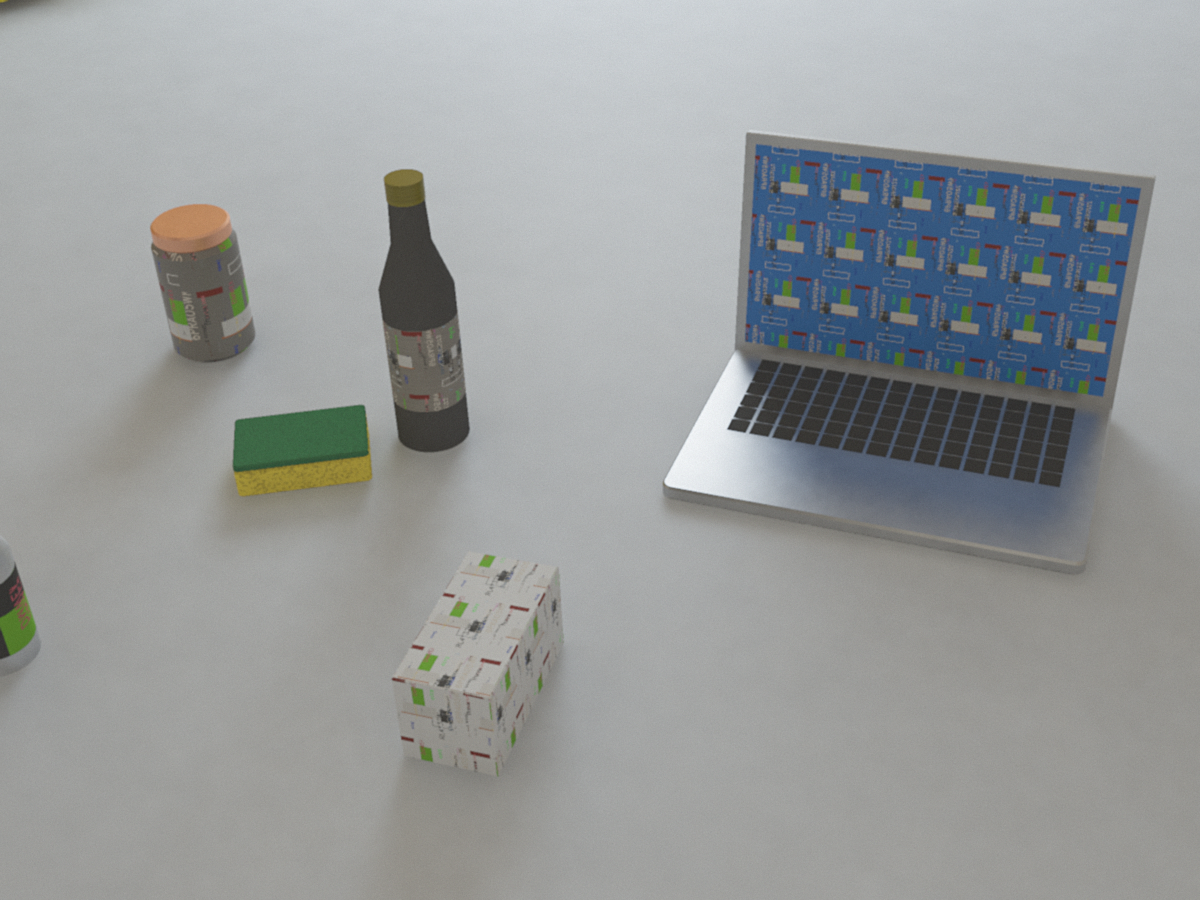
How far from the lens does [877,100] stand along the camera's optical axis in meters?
1.812

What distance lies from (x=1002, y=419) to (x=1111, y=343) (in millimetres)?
104

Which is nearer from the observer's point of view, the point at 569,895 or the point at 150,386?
the point at 569,895

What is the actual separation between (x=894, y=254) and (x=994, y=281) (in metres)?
0.083

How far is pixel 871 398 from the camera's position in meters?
1.276

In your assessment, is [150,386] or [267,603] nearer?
[267,603]

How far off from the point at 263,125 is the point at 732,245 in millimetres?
628

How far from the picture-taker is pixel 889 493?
117.1 centimetres

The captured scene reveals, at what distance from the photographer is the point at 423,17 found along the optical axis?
209.8cm

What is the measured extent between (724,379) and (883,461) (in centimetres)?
17.1

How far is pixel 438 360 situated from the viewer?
1.211 metres

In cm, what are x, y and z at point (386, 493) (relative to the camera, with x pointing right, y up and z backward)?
(-16.9, -3.4, -121.5)

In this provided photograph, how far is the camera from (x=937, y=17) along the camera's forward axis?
202.7 centimetres

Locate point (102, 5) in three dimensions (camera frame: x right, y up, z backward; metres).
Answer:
(-0.707, 0.632, -2.186)

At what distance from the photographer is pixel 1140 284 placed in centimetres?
143.9

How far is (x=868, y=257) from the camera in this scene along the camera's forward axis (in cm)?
126.8

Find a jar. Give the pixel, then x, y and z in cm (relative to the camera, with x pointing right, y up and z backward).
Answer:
[202, 282], at (-34.4, 14.5, -133.3)

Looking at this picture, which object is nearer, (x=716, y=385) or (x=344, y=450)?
(x=344, y=450)

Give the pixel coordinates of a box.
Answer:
(479, 663)
